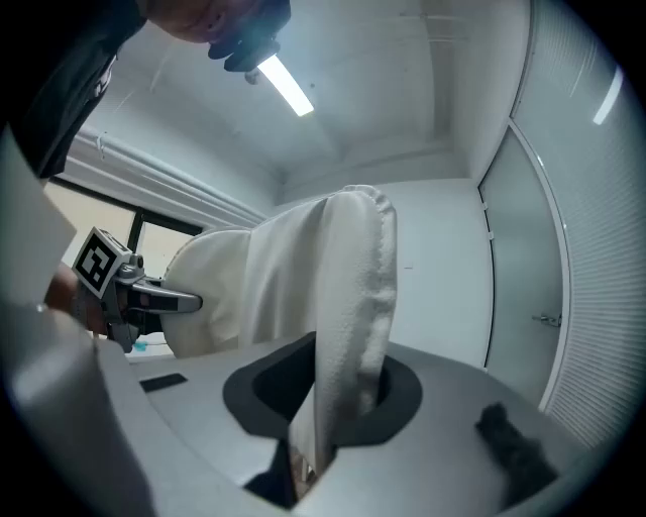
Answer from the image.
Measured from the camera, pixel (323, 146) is 2.21 metres away.
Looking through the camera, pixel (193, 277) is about 0.18 metres away.
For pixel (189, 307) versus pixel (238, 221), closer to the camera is pixel (189, 307).
